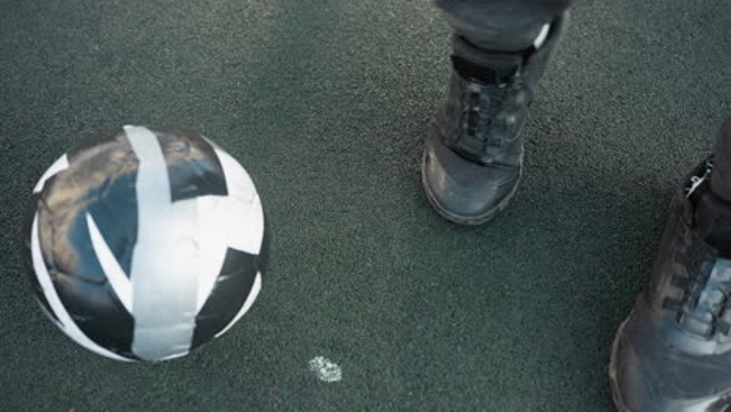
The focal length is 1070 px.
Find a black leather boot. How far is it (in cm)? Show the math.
Pixel: (483, 128)
Edge pixels: (449, 219), (563, 14)
Span in pixels = sqrt((563 - 449)^2 + (219 - 14)^2) = 235 px
Physical span: about 24.7 cm
Depth = focal length * physical span / span in pixels = 1070 * 24.7 / 235 = 112.5 cm
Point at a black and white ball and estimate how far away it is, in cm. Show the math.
Pixel: (146, 242)
Edge pixels: (30, 267), (261, 217)
Span in pixels = sqrt((261 - 30)^2 + (267 - 217)^2) = 236 px
Physical span: about 21.0 cm
Depth = focal length * physical span / span in pixels = 1070 * 21.0 / 236 = 95.2 cm
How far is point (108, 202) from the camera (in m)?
0.935
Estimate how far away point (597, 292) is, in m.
1.115
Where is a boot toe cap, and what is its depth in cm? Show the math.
Pixel: (466, 184)
Edge pixels: (422, 169), (508, 200)
Span in pixels = sqrt((508 - 422)^2 + (200 - 169)^2) = 91 px
Physical span: about 9.7 cm
Depth = focal length * physical span / span in pixels = 1070 * 9.7 / 91 = 114.1 cm
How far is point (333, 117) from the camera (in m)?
1.248
